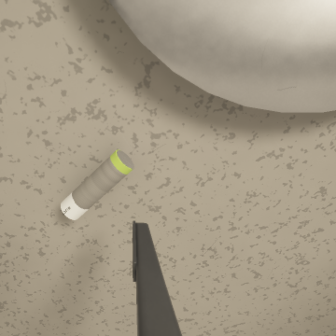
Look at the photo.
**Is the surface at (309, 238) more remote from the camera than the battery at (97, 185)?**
yes

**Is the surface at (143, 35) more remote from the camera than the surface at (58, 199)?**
no

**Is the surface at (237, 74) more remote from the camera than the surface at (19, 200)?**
no

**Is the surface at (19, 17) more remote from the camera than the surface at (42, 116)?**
no

